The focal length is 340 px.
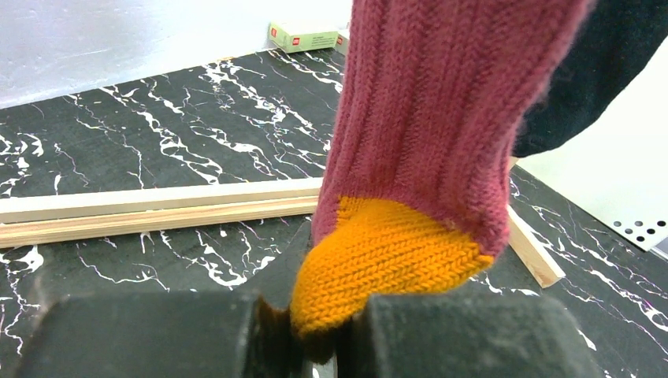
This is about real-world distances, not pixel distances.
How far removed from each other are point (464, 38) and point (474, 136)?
1.8 cm

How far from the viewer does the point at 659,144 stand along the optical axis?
40.8 cm

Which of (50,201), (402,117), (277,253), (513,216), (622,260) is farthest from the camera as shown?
(622,260)

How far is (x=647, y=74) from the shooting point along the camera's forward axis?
396 mm

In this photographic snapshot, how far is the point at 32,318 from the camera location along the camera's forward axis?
0.742 feet

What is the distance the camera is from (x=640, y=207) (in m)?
0.44

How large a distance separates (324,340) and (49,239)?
0.28 meters

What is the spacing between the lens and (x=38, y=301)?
0.23 meters

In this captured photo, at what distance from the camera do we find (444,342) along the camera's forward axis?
0.101 feet

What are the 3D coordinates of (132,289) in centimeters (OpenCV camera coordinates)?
(-14.8, 7.4, 25.5)

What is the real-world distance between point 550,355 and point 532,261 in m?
0.40

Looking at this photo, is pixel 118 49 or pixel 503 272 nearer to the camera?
pixel 503 272

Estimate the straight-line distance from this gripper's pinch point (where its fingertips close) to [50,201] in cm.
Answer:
21.5

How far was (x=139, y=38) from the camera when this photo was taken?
0.42 metres

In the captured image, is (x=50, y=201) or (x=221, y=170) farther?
(x=221, y=170)

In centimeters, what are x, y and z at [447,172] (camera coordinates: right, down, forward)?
(2.5, -0.4, 7.1)

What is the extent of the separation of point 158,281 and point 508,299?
0.922ft

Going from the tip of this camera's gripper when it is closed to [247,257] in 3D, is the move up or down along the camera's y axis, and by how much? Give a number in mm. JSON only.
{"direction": "down", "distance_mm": 40}

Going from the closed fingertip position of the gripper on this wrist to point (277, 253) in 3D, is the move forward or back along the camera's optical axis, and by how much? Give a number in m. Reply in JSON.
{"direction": "forward", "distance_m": 0.159}

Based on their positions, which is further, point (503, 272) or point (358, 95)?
point (503, 272)

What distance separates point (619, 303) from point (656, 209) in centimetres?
15.1

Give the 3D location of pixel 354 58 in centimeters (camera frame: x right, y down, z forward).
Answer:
(0.6, -2.9, 7.4)

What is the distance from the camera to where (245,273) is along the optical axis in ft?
0.94

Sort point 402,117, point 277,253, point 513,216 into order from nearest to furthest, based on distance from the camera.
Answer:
point 402,117 → point 277,253 → point 513,216

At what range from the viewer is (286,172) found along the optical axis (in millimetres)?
381

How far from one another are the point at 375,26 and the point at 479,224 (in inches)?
1.80

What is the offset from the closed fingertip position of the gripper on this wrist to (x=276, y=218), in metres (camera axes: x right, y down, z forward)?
(-0.047, 0.008, 0.184)
